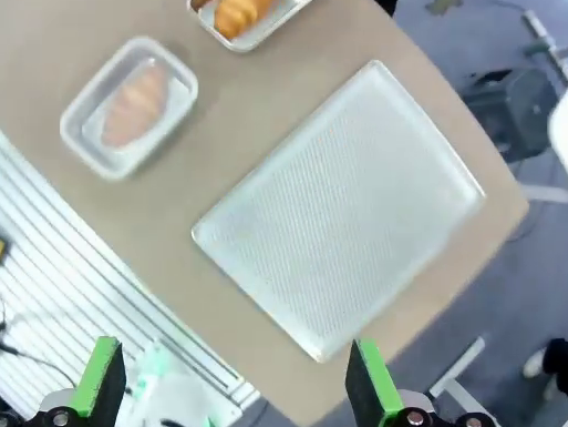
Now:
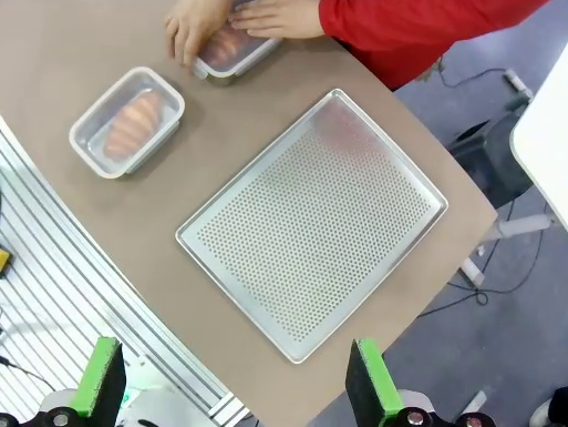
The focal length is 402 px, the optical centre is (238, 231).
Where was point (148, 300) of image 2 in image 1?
[165, 302]
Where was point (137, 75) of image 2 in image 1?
[137, 49]
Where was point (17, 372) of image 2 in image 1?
[27, 360]
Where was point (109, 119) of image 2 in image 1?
[105, 98]
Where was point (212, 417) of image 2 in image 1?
[229, 396]
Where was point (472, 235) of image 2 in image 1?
[504, 226]
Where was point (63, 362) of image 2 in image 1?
[74, 349]
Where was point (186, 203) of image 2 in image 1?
[202, 196]
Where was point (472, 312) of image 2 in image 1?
hidden
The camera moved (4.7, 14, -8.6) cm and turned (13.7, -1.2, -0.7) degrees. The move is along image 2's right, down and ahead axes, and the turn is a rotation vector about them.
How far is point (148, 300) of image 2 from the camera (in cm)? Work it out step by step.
Match in image 1: (165, 302)
Lens distortion: small
With the camera's turn undone = (165, 302) rotated by (-13.7, 1.2, 0.7) degrees = (167, 406)
Parallax in y = 406 - 300 = 106 px
Pixels from centre = 406 - 231 = 175 px
Depth = (focal length * move down - pixels from centre * move ahead) / parallax = (402 * 14 - 175 * (-8.6)) / 106 = (5628 - (-1505)) / 106 = 7133 / 106 = 67.3 cm
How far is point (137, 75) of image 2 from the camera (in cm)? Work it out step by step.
Match in image 1: (137, 49)
Lens distortion: too large to triangulate
Depth: about 66.4 cm
